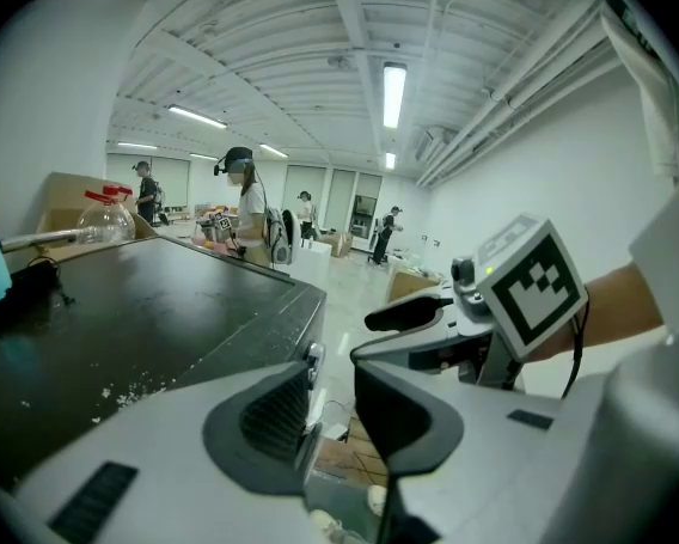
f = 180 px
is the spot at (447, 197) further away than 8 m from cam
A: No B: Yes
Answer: A
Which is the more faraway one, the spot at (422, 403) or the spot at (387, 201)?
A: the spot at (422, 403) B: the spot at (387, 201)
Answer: B
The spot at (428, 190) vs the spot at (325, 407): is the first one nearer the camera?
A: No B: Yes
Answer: A
